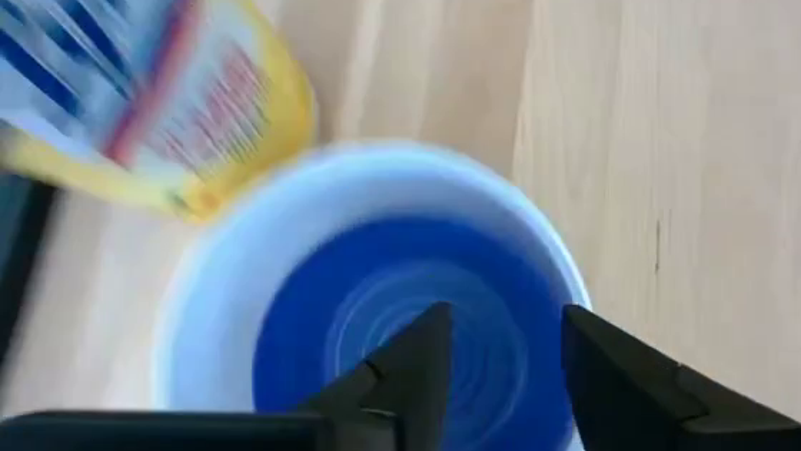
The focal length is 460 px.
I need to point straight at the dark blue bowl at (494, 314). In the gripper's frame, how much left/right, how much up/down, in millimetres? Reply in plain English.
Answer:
You'd move 3 millimeters right and 42 millimeters down.
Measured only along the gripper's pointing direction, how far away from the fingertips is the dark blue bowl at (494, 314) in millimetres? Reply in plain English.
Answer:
Roughly 80 millimeters.
